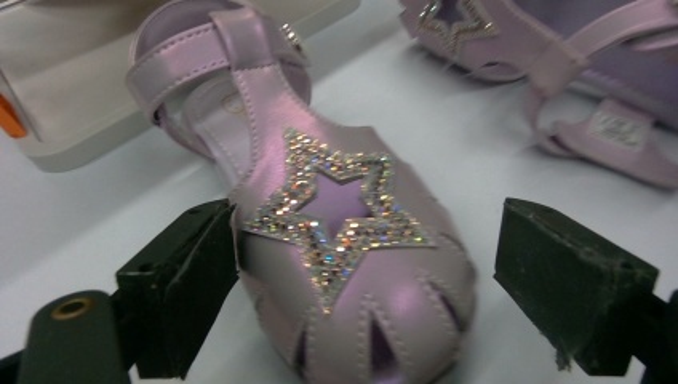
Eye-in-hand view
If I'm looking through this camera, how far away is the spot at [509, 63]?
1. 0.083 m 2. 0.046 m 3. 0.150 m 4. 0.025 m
3
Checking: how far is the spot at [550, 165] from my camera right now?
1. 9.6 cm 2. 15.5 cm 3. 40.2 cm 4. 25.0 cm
2
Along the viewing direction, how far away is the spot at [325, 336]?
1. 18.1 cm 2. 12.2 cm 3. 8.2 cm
3
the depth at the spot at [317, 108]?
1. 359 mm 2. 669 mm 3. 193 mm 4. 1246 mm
3
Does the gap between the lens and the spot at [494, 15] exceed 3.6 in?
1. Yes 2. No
1
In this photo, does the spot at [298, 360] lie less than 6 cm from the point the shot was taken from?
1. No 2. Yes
1
